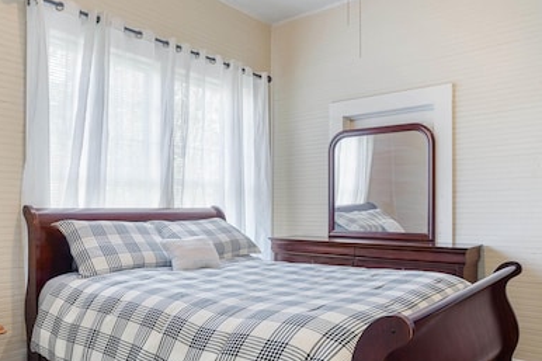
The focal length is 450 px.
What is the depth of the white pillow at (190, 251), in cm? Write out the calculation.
Opposite edges: (167, 254), (217, 251)
Real span: about 31.4 cm
Apparent span = sqrt((217 - 167)^2 + (254 - 251)^2) = 50 px
Distance = focal length * real span / apparent span = 450 * 31.4 / 50 = 282.6 cm
